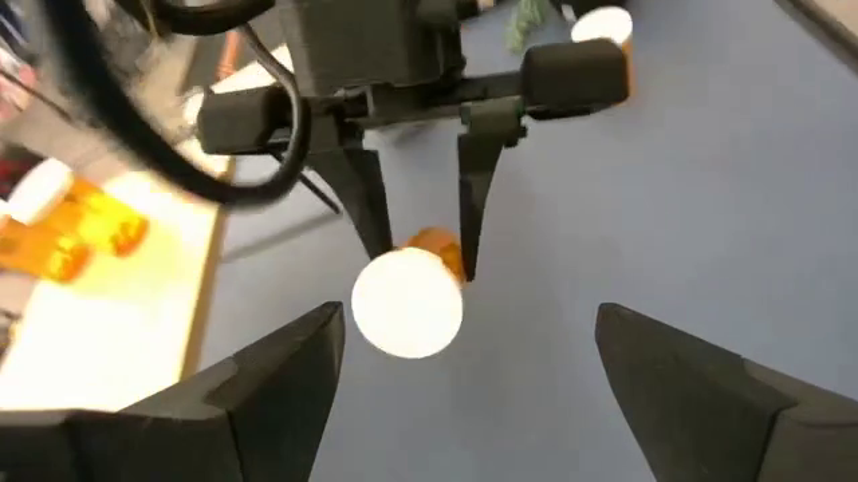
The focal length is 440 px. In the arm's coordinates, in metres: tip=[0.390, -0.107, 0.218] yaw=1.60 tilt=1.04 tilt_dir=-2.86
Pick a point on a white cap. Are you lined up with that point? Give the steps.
White cap: pixel (406, 292)
Where the gripper would land, going straight down: (583, 466)
Gap right in the picture ~ -0.040 m
Gap up in the picture ~ 0.039 m
Picture right, in the arm's axes = (cos(yaw), sin(yaw)) = (cos(1.60), sin(1.60)) = (-0.029, 1.000)
Picture up, in the arm's axes = (-sin(yaw), cos(yaw)) = (-1.000, -0.029)
Move = gap right * picture right + gap up * picture up = -0.040 * (-0.029, 1.000) + 0.039 * (-1.000, -0.029) = (-0.038, -0.041) m
Target = tip + move = (0.390, -0.107) + (-0.038, -0.041) = (0.352, -0.148) m
Distance to move = sqrt((-0.038)**2 + (-0.041)**2) = 0.056 m
Lined up (within 0.02 m)? 0.056 >= 0.02, so no
